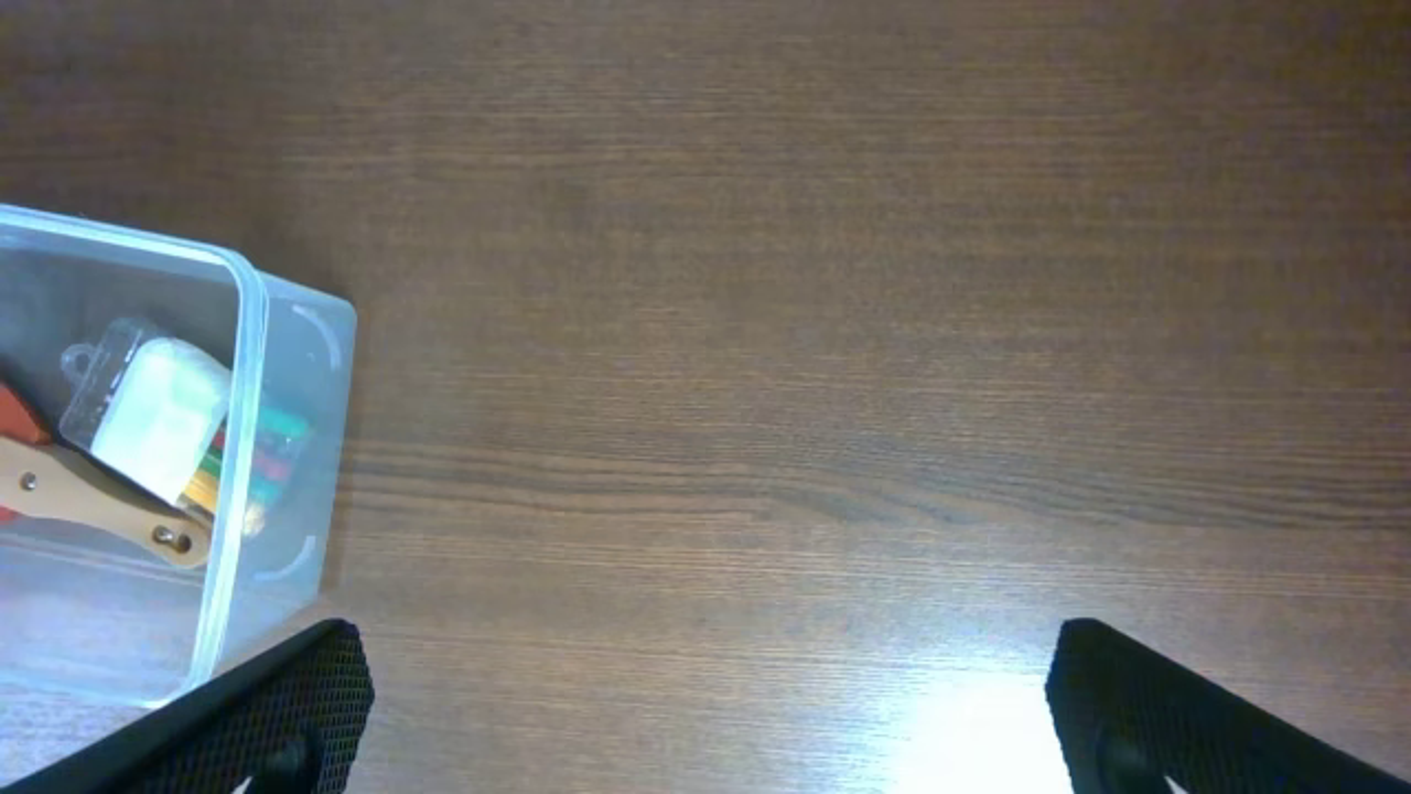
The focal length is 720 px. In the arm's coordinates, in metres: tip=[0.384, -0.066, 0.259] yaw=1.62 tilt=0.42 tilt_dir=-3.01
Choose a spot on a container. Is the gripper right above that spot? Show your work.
Container: pixel (124, 625)
Where the gripper would land: (721, 457)
Gap right in the picture ≈ -0.324 m
Gap up in the picture ≈ -0.094 m
Picture right, in the arm's axes = (cos(yaw), sin(yaw)) = (cos(1.62), sin(1.62)) = (-0.049, 0.999)
Picture up, in the arm's axes = (-sin(yaw), cos(yaw)) = (-0.999, -0.049)
Move = gap right × picture right + gap up × picture up = -0.324 × (-0.049, 0.999) + (-0.094) × (-0.999, -0.049) = (0.110, -0.319) m
Target = tip + move = (0.384, -0.066) + (0.110, -0.319) = (0.494, -0.385) m
Length of the move = √(0.110² + (-0.319)²) = 0.337 m
Lined up (within 0.02 m)? 0.337 ≥ 0.02, so no
